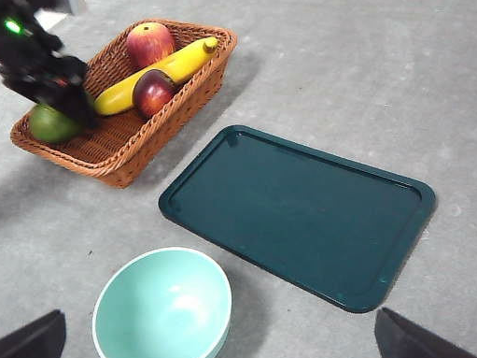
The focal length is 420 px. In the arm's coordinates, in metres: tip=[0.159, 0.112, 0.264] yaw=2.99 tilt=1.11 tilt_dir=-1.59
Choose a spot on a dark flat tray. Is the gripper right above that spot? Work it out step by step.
Dark flat tray: pixel (298, 212)
Where the gripper would land: below the image
Error right in the image ≈ 0.028 m
Error up in the image ≈ 0.243 m
Image right, in the arm's axes = (cos(yaw), sin(yaw)) = (cos(2.99), sin(2.99)) = (-0.989, 0.151)
Image up, in the arm's axes = (-sin(yaw), cos(yaw)) = (-0.151, -0.989)
Move = error right · image right + error up · image up = 0.028 · (-0.989, 0.151) + 0.243 · (-0.151, -0.989) = (-0.064, -0.236) m
Target = tip + move = (0.159, 0.112) + (-0.064, -0.236) = (0.095, -0.124) m
Length of the move = √((-0.064)² + (-0.236)²) = 0.245 m
Lined up (within 0.02 m)? 0.245 ≥ 0.02, so no
